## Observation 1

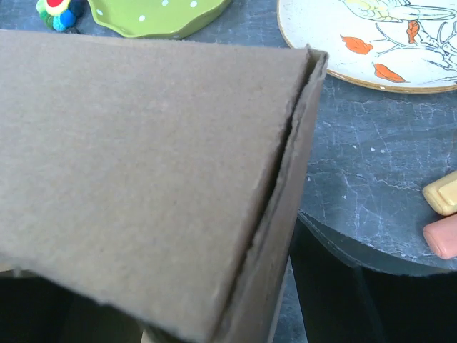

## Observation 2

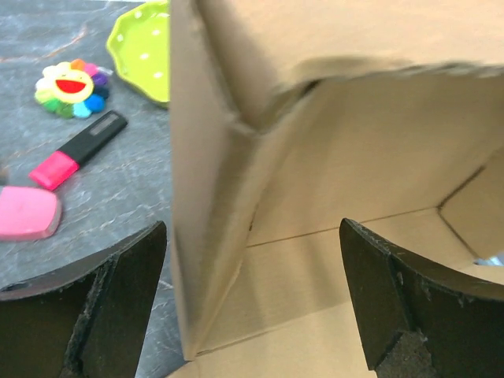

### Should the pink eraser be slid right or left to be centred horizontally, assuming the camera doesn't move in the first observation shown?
left

